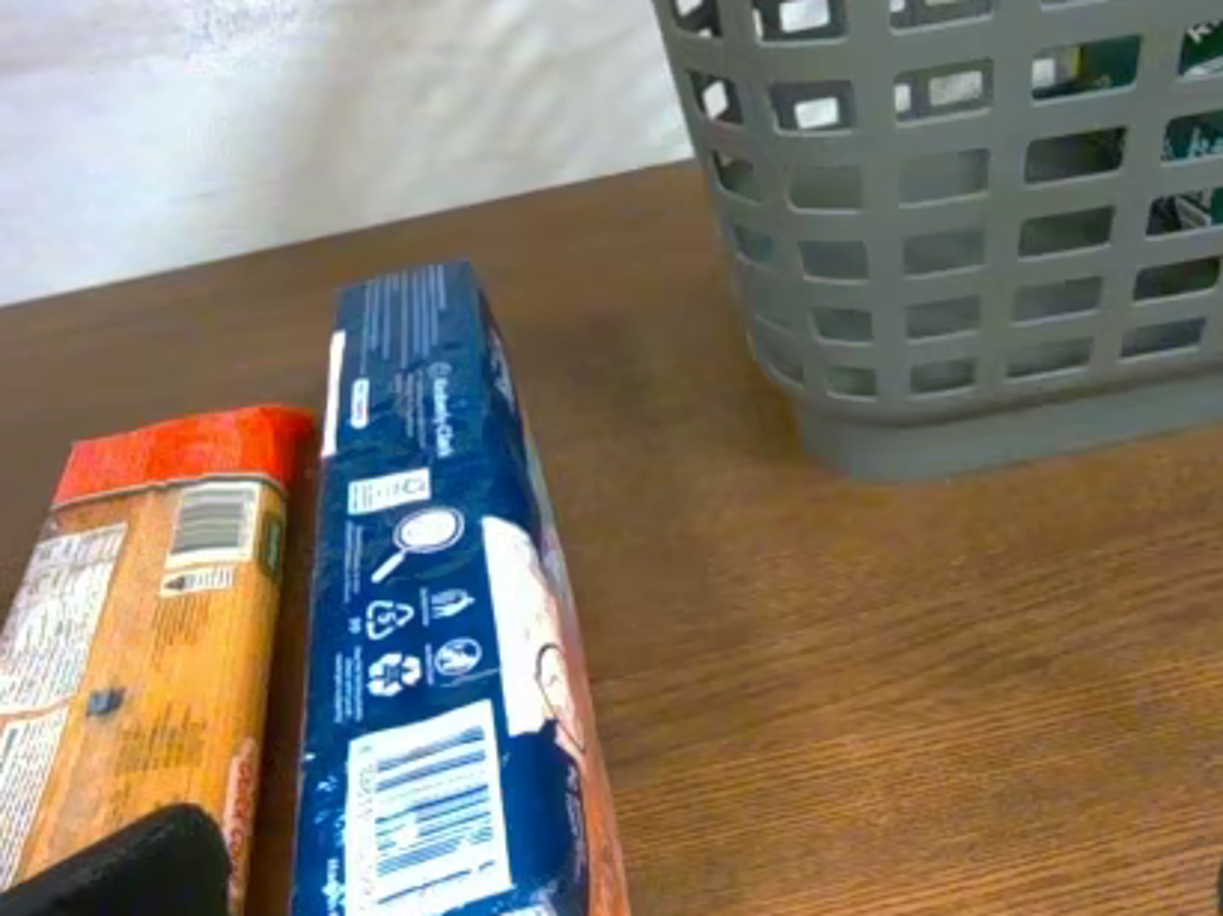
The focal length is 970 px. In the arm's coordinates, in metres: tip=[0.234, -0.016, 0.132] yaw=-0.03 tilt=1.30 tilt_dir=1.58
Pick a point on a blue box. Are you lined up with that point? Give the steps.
Blue box: at (432, 727)
Spot straight below the gripper: below the image
Offset right in the image ≈ -0.078 m
Offset up in the image ≈ 0.073 m
Image right, in the arm's axes = (cos(yaw), sin(yaw)) = (cos(-0.03), sin(-0.03)) = (1.000, -0.030)
Image up, in the arm's axes = (-sin(yaw), cos(yaw)) = (0.030, 1.000)
Move = offset right * image right + offset up * image up = -0.078 * (1.000, -0.030) + 0.073 * (0.030, 1.000) = (-0.076, 0.075) m
Goal = tip + move = (0.234, -0.016) + (-0.076, 0.075) = (0.158, 0.059) m
Distance to move = sqrt((-0.076)^2 + 0.075^2) = 0.107 m
Lined up (within 0.02 m)? 0.107 >= 0.02, so no
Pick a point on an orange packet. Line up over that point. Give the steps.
Orange packet: at (132, 634)
Spot straight below the gripper: below the image
Offset right in the image ≈ -0.217 m
Offset up in the image ≈ 0.152 m
Image right, in the arm's axes = (cos(yaw), sin(yaw)) = (cos(-0.03), sin(-0.03)) = (1.000, -0.030)
Image up, in the arm's axes = (-sin(yaw), cos(yaw)) = (0.030, 1.000)
Move = offset right * image right + offset up * image up = -0.217 * (1.000, -0.030) + 0.152 * (0.030, 1.000) = (-0.212, 0.159) m
Goal = tip + move = (0.234, -0.016) + (-0.212, 0.159) = (0.022, 0.143) m
Distance to move = sqrt((-0.212)^2 + 0.159^2) = 0.265 m
Lined up before moving (within 0.02 m)? 0.265 >= 0.02, so no
